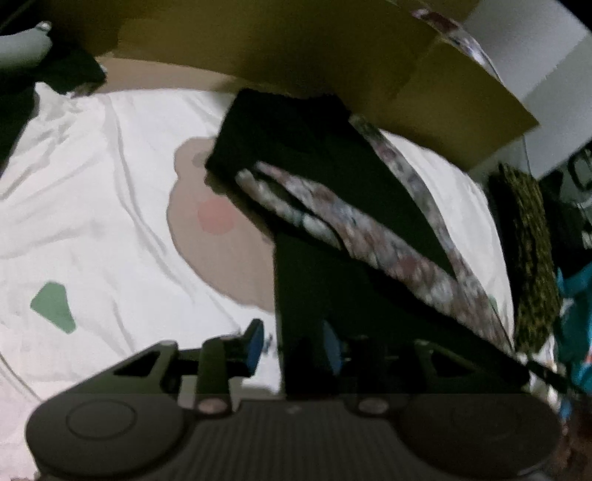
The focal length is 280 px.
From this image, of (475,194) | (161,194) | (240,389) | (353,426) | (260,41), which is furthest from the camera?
(475,194)

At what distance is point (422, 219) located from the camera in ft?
1.069

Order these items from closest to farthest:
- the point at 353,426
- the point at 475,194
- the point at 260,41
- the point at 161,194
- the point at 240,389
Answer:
the point at 353,426 < the point at 240,389 < the point at 161,194 < the point at 260,41 < the point at 475,194

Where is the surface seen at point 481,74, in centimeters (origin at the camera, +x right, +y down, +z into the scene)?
(27.3, -27.4, 25.6)

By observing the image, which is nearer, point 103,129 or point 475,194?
point 103,129

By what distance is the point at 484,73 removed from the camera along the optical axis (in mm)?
251

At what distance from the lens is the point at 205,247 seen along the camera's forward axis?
0.788 ft

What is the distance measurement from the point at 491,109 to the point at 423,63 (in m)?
0.138

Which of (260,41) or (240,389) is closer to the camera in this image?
(240,389)

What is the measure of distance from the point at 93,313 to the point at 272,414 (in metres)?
0.211

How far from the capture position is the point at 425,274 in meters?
0.255

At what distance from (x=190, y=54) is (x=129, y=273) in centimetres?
37.2

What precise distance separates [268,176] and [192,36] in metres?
0.320

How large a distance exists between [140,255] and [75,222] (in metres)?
0.082

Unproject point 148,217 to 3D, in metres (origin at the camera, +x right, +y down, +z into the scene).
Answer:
(-0.135, -0.043, 0.230)

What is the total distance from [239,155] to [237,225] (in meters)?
0.069

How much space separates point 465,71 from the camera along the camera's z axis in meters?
0.265

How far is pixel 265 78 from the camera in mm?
371

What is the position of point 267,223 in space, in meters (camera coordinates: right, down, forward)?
(-0.025, -0.039, 0.265)

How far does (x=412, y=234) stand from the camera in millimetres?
313

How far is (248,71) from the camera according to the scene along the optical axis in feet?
1.183

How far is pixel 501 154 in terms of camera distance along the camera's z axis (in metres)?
0.391

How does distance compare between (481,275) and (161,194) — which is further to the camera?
(481,275)
